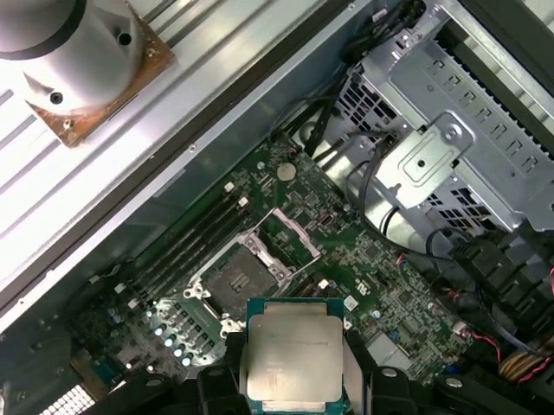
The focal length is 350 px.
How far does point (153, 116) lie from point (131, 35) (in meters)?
0.084

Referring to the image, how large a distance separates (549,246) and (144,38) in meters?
0.444

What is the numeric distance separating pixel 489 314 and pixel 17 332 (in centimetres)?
37.6

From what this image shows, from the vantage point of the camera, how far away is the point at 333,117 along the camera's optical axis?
38.9 cm

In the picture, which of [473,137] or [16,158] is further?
[16,158]

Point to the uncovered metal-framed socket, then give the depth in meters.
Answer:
[233,284], 0.353 meters

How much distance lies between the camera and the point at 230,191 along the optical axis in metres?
0.352

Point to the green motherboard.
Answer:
[373, 259]

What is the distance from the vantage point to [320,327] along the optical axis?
6.06 inches

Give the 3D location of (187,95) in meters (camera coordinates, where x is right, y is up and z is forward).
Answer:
(-0.100, 0.131, 0.389)

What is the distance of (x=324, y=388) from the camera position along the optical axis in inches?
5.97

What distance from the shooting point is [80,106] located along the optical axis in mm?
361

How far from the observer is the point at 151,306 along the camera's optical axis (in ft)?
1.146

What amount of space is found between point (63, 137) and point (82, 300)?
0.594 ft

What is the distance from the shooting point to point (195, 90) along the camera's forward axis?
39.0cm

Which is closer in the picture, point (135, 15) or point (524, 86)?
point (524, 86)

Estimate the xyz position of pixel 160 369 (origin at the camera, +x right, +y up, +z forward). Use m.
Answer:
(-0.117, -0.162, 0.347)

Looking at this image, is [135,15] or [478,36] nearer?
[478,36]

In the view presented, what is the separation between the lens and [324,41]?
0.720 feet
